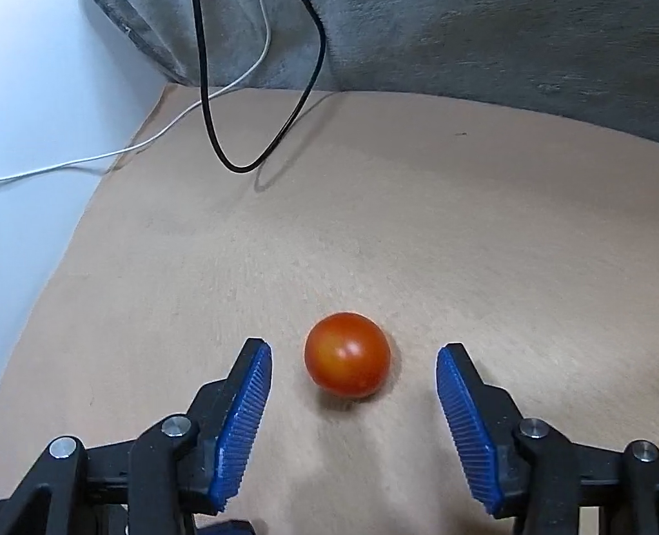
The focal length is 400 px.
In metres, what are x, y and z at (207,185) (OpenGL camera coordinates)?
(-0.084, 0.056, -0.260)

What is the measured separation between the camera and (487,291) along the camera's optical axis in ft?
0.475

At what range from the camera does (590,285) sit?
126mm

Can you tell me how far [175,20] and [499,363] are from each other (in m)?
0.321

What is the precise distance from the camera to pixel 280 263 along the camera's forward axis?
19.8cm

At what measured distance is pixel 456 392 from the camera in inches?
3.68

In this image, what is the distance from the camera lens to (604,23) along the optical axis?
10.3 centimetres

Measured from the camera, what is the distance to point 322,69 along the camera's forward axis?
0.776 ft

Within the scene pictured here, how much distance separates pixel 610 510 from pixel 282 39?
0.932ft

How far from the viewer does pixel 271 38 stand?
0.777 ft

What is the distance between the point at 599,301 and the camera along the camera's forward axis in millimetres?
121

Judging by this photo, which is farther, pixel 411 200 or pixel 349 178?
pixel 349 178

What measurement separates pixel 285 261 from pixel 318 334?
0.209 feet

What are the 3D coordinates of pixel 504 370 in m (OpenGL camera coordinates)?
(0.062, -0.038, -0.129)

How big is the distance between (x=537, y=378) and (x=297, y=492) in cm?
10.2

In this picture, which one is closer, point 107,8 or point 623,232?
point 623,232

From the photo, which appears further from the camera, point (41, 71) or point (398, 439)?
point (41, 71)

